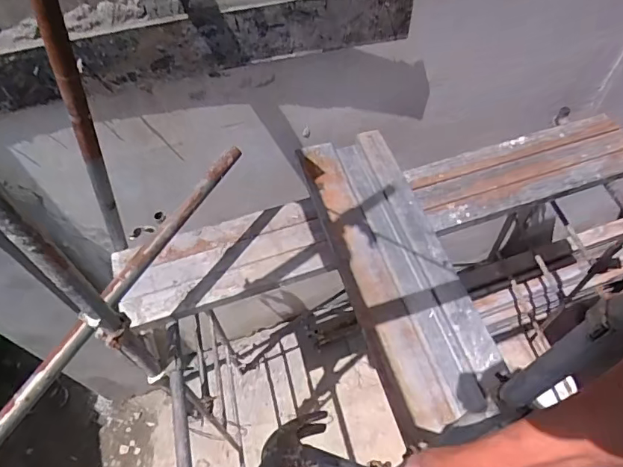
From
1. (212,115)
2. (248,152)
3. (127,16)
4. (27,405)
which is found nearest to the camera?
(27,405)

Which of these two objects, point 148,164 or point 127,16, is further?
point 148,164

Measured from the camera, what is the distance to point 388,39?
1.510 m

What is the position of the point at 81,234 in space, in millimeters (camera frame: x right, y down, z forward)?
(-983, 2, 2034)

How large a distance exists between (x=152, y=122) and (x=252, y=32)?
498mm

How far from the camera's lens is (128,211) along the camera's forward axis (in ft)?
6.336

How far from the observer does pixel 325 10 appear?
1.391 metres

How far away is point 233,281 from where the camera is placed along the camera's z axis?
159.5cm

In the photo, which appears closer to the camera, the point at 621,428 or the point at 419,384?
the point at 621,428

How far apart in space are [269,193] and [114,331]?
3.314 feet

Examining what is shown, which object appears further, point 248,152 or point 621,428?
point 248,152

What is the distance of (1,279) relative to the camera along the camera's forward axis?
1968 millimetres

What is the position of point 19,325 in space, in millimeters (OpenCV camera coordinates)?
(-1356, 425, 2222)

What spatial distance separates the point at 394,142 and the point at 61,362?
1447 mm

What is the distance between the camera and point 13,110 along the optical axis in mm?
1446

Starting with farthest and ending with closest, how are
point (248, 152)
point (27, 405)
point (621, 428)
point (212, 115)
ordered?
point (248, 152), point (212, 115), point (27, 405), point (621, 428)

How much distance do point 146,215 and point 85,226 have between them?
0.890 feet

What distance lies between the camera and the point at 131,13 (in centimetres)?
134.4

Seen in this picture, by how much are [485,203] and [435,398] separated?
760mm

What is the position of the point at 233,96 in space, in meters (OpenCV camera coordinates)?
(-0.277, -0.489, 1.662)

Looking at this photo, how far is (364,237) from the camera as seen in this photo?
1617 millimetres

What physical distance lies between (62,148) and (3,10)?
1.672 ft

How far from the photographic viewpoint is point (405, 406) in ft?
4.322
